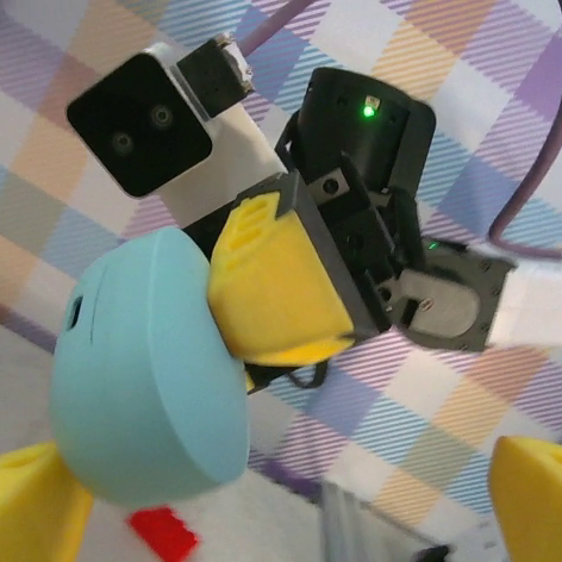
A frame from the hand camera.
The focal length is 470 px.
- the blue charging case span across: 3.5 centimetres
